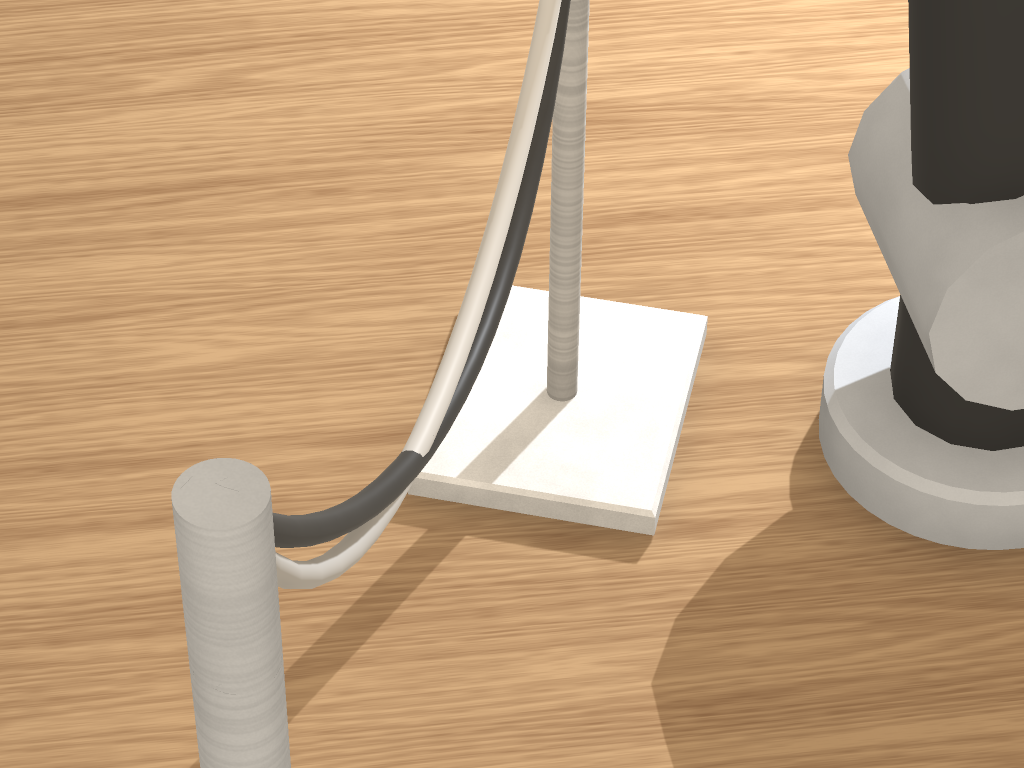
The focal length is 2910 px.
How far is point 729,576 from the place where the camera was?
4.005ft

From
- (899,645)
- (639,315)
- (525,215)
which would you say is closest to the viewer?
(525,215)

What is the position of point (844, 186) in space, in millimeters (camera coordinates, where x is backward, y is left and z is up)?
(-1404, -160, 95)

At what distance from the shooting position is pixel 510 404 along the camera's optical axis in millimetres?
1273

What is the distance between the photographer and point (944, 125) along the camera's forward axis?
111.8cm

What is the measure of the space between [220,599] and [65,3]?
840 millimetres

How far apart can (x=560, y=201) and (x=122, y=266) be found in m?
0.260

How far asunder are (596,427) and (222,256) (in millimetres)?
215

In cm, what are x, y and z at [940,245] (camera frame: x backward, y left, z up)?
(-114.1, -16.8, 5.4)

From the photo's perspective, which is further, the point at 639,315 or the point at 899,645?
the point at 639,315

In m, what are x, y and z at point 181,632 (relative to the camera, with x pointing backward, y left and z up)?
(-1.196, 0.136, -0.102)

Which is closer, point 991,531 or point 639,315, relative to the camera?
point 991,531

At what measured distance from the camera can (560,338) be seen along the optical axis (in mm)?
1248

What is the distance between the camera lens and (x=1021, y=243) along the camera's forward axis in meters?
1.120

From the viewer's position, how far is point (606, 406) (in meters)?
1.272

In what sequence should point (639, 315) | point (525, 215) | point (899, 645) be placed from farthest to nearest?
point (639, 315), point (899, 645), point (525, 215)

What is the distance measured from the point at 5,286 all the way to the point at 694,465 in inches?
13.16

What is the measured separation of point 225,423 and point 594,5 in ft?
1.154

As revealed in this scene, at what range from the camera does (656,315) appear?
1.315 meters

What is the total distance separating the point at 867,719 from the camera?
116.6 centimetres

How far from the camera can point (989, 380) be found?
1170mm

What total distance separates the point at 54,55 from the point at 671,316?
36.9cm

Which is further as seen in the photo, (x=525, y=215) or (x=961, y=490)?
(x=961, y=490)
